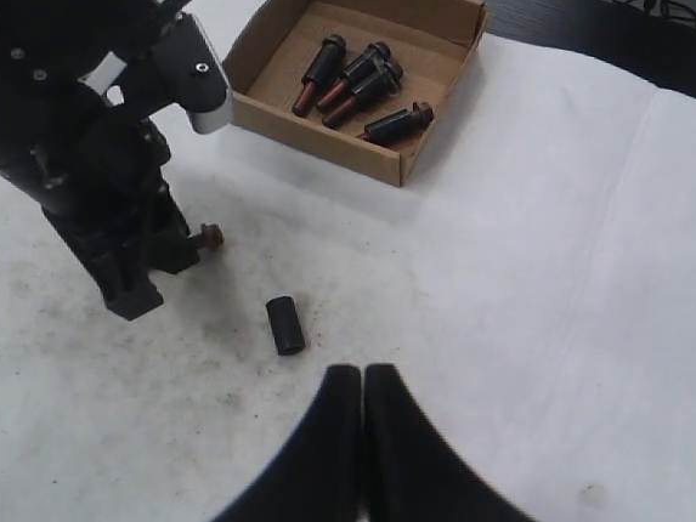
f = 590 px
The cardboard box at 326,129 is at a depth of 16 inches.
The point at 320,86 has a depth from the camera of 18 inches.
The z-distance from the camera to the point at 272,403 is 14 inches.
